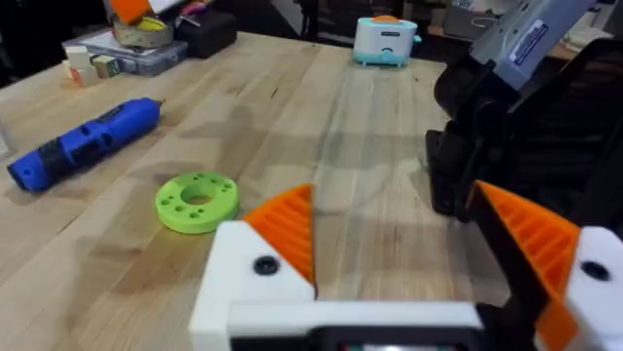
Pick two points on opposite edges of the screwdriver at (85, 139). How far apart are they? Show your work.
Real size ≈ 4.6 cm
Edges: (79, 126), (97, 161)
Apparent size = √((97 - 79)² + (161 - 126)²) = 39 px
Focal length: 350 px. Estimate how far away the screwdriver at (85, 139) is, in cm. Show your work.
Depth = focal length · real size / apparent size = 350 · 4.6 / 39 = 41.3 cm
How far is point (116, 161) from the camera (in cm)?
45.4
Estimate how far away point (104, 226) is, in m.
0.366
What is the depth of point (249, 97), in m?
0.639
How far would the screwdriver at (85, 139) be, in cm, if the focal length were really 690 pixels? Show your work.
Depth = focal length · real size / apparent size = 690 · 4.6 / 39 = 81.4 cm
